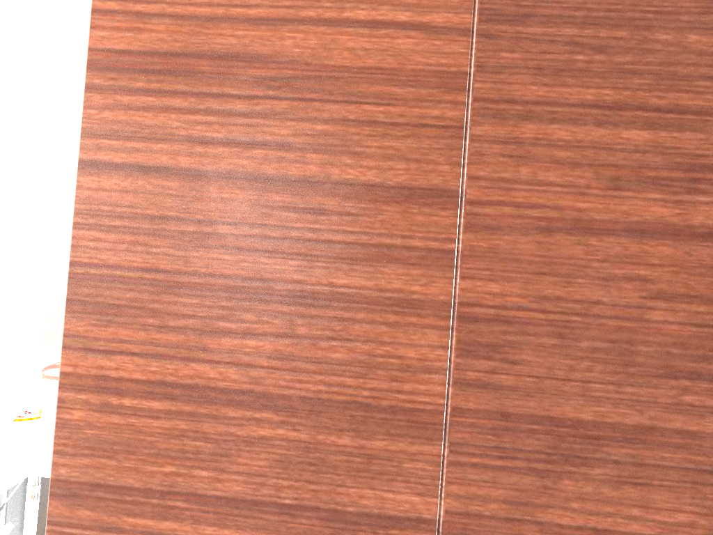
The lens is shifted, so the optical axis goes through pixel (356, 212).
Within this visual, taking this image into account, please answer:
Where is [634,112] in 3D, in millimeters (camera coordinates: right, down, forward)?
(338, -121, 746)

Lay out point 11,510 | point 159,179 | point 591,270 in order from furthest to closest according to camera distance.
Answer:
point 11,510
point 159,179
point 591,270

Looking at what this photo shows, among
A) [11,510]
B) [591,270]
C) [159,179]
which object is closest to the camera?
[591,270]

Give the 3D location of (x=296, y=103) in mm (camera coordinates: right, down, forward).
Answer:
(-77, -139, 782)

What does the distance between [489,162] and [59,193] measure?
16.3ft

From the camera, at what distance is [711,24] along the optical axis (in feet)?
2.44

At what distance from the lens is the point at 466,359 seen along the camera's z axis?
2.47 ft

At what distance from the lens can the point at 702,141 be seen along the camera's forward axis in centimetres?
74

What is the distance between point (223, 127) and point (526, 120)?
382mm

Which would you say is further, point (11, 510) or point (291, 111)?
point (11, 510)

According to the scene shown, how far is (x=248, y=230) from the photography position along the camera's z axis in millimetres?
781

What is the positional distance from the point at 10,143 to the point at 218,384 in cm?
513

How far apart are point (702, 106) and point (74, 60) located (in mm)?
4465

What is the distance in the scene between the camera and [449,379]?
76 centimetres

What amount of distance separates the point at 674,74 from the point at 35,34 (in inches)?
156

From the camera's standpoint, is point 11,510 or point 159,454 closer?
point 159,454

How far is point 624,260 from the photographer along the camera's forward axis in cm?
74

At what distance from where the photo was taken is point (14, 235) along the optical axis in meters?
5.04

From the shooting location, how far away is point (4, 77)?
5105 millimetres

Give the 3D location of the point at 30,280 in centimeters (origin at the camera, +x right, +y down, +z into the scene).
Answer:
(-265, 55, 499)

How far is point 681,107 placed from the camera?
29.2 inches

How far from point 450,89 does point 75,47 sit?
392 cm
